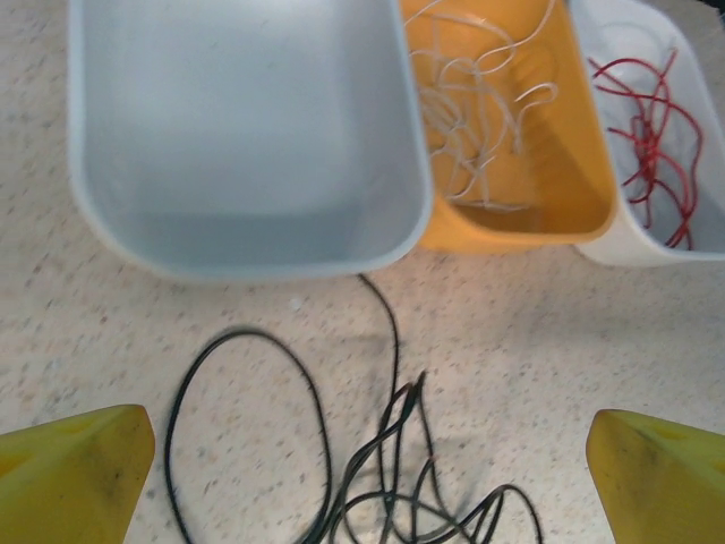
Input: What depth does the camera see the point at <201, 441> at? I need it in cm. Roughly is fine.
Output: Approximately 22 centimeters.
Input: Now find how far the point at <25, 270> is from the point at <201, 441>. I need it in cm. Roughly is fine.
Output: Approximately 12 centimeters.
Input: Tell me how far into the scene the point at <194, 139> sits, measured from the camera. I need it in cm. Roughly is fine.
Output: Approximately 25 centimeters.
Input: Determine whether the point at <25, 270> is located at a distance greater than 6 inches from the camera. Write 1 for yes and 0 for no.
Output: 1
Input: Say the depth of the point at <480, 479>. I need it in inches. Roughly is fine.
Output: Approximately 11 inches.
